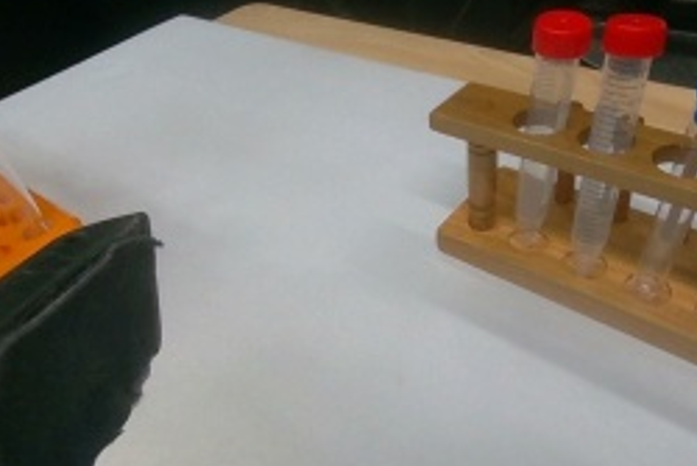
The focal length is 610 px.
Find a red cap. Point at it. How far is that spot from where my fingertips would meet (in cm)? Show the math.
Where the fingertips would meet: at (437, 238), depth ~ 11.2 cm
Red cap: at (561, 26), depth ~ 22.1 cm
Forward = object depth - fingertip depth = 22.1 - 11.2 = 10.9 cm
Right of the fingertips ~ 5.4 cm
Down from the fingertips ~ -7.1 cm
Straight-line distance = sqrt(forward**2 + right**2 + down**2) = sqrt(10.9**2 + 5.4**2 + (-7.1)**2) = 14.1 cm
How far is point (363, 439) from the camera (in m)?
0.244
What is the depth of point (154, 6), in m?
1.329
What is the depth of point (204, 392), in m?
0.270
